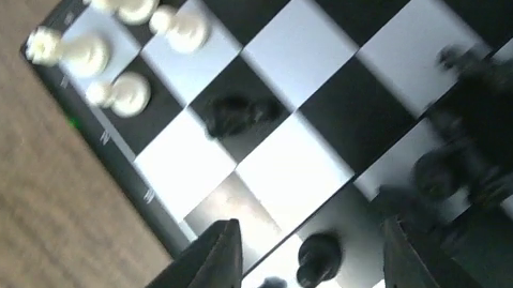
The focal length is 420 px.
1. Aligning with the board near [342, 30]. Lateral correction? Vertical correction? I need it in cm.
The move is 1.1 cm right and 2.8 cm up.
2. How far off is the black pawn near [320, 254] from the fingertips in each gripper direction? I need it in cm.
0.3 cm right, 4.2 cm down and 3.8 cm forward in the hand's frame.
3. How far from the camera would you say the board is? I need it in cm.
About 15.2 cm.
